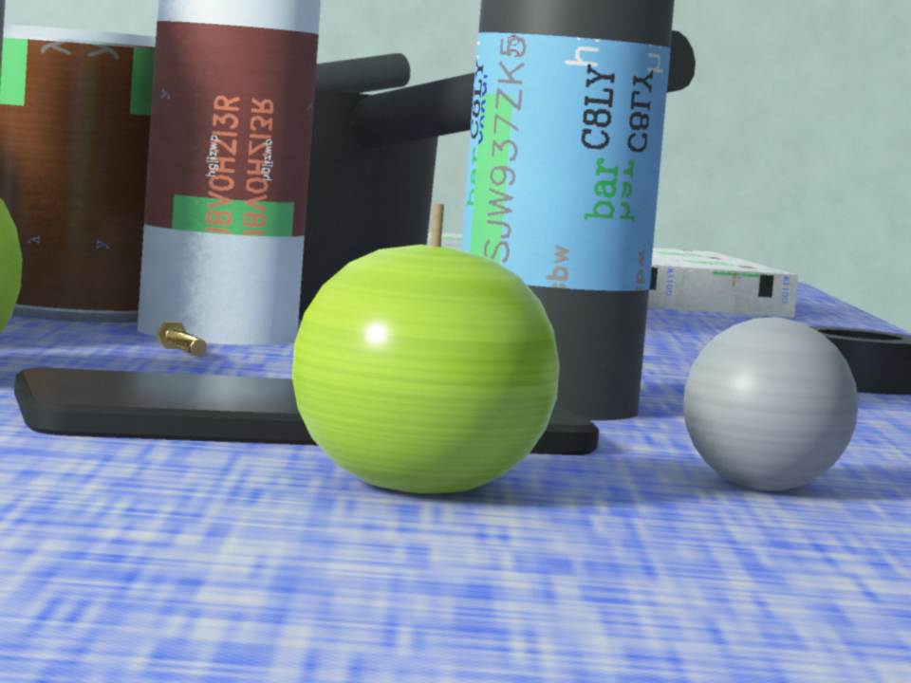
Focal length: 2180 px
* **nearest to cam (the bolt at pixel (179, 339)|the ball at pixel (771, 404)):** the ball
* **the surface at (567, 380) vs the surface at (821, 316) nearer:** the surface at (567, 380)
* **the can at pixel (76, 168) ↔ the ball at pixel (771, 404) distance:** 37 centimeters
